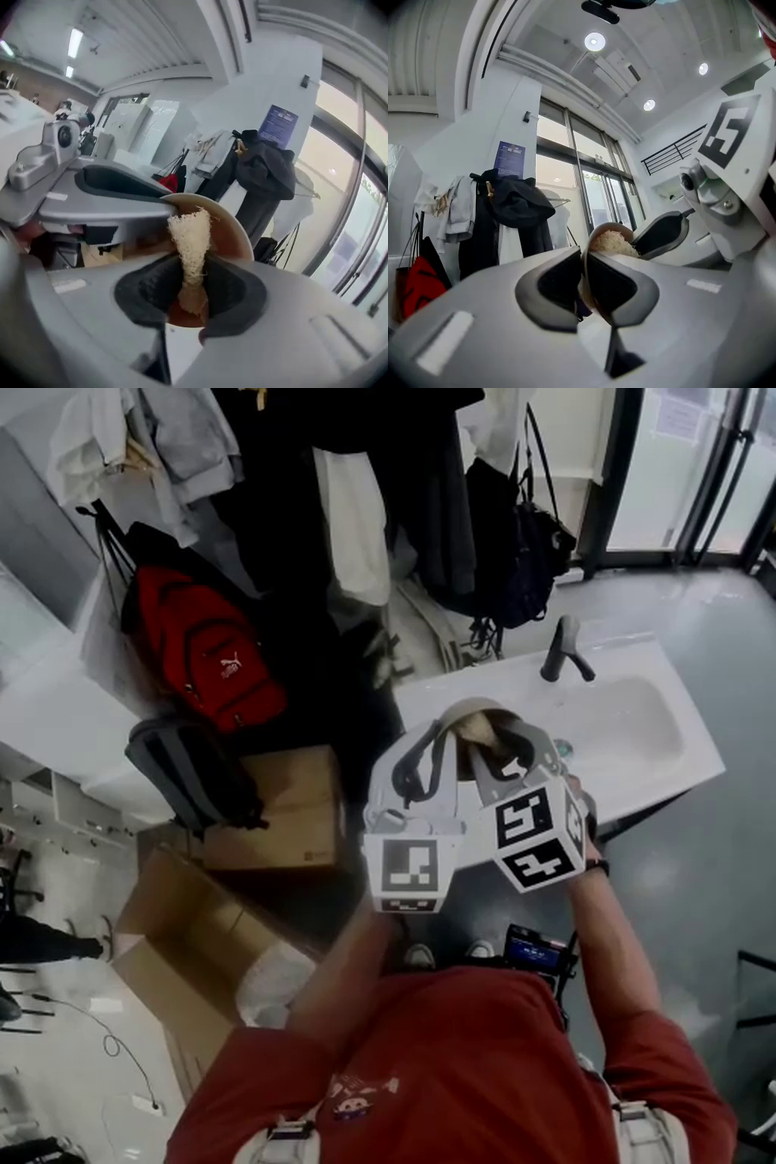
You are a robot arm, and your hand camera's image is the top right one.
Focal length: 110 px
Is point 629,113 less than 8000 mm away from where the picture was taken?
yep

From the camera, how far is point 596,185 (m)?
2.564 m

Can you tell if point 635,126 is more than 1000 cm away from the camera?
nope

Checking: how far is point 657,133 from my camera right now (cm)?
462.2 cm

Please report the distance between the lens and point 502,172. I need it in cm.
97.2 cm

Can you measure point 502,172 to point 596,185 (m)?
1.936 m

